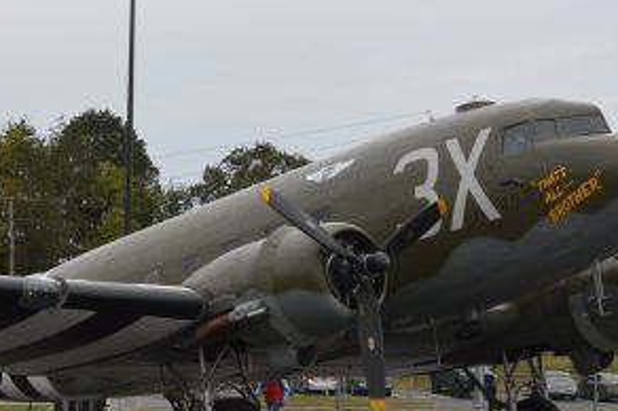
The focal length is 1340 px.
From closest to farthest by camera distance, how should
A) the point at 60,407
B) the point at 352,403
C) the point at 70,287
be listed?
1. the point at 70,287
2. the point at 60,407
3. the point at 352,403

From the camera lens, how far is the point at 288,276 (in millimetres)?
15960

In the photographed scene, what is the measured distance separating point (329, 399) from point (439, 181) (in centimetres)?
4260

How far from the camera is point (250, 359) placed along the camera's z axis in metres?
17.4

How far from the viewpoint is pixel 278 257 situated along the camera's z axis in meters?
16.2

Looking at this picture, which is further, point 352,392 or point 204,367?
point 352,392

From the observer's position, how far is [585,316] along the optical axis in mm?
19319

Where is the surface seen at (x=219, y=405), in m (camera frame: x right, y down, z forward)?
(-1.15, 2.56, 17.23)

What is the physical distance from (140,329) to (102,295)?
113 centimetres

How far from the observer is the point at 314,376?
67.5 ft

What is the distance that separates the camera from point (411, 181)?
17.3 metres

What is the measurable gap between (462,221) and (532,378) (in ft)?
14.5

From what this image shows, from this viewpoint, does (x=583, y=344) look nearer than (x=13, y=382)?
Yes

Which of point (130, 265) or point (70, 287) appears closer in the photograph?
point (70, 287)

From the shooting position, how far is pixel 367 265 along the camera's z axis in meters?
16.2

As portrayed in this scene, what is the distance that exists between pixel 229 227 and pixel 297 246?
3116mm

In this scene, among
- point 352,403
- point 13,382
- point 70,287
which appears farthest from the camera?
point 352,403

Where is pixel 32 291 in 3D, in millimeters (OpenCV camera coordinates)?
(-3313, 1030, 16215)

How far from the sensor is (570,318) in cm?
1946

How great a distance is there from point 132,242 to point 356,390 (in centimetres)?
4121

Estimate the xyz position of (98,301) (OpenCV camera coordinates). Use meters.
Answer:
(-2.58, 1.18, 16.52)

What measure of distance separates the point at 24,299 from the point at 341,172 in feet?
15.1

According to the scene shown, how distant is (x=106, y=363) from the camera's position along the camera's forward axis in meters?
19.2
